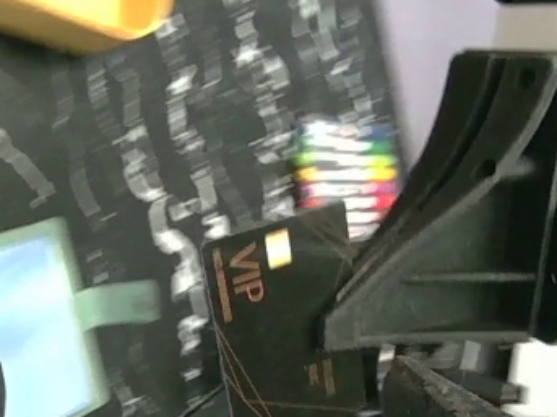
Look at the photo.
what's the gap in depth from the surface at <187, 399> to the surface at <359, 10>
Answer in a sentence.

Behind the surface at <187, 399>, at a greater camera distance, sits the surface at <359, 10>, by 255 mm.

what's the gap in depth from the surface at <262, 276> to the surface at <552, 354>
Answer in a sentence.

Behind the surface at <262, 276>, at a greater camera distance, sits the surface at <552, 354>, by 257 mm.

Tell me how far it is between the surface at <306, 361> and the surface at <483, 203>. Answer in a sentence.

The straight-line distance between the surface at <306, 361> and the surface at <483, 203> is 83 mm.

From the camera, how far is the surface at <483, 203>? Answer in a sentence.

The z-distance from the camera to the surface at <483, 203> is 256 mm.

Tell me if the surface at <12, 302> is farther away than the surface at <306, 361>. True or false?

true

